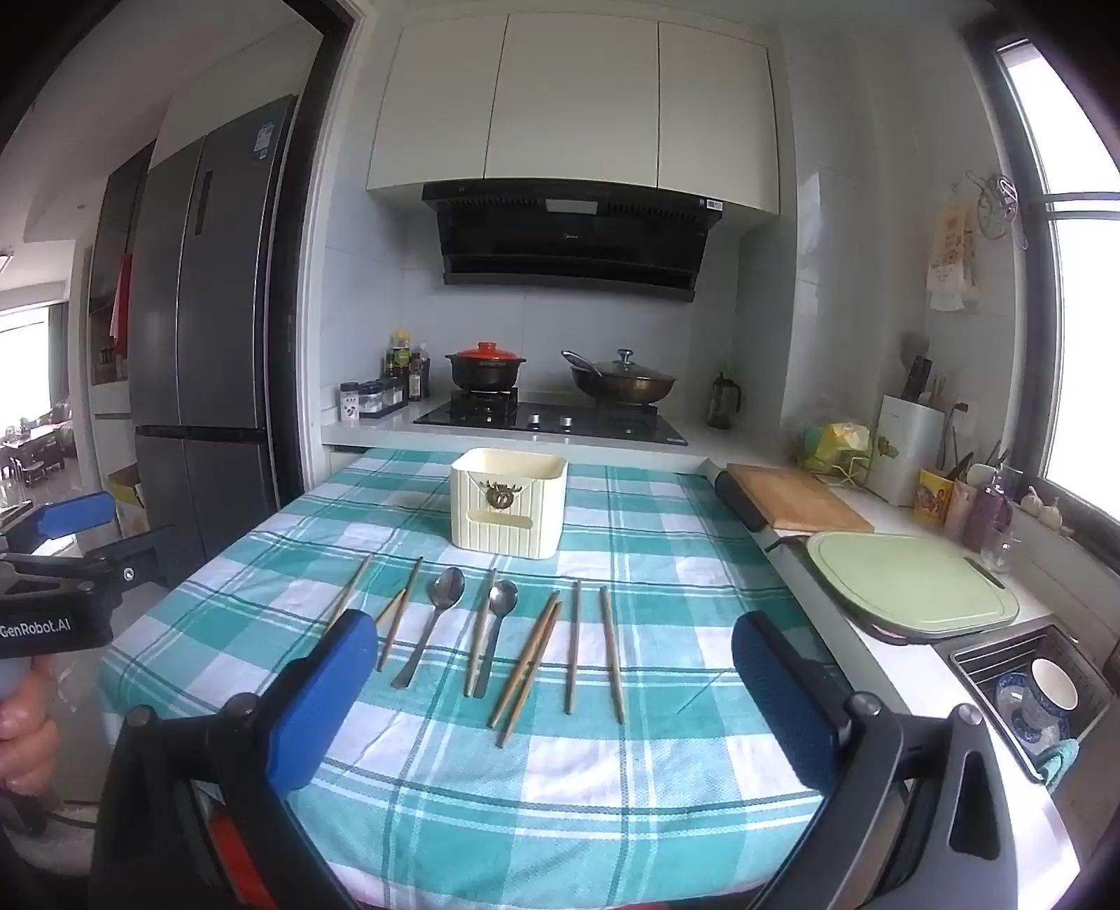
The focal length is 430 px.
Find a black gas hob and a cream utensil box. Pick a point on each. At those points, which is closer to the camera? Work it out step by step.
Black gas hob: at (468, 409), depth: about 126.7 cm
Cream utensil box: at (507, 497), depth: about 59.9 cm
Compare the depths: 59.9 < 126.7
Closer: cream utensil box
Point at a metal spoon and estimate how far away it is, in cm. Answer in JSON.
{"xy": [445, 592], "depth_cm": 50.8}
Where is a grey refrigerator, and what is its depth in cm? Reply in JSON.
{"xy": [223, 238], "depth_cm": 83.2}
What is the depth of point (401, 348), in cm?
141.8
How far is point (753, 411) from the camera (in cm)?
125.2
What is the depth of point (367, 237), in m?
1.111
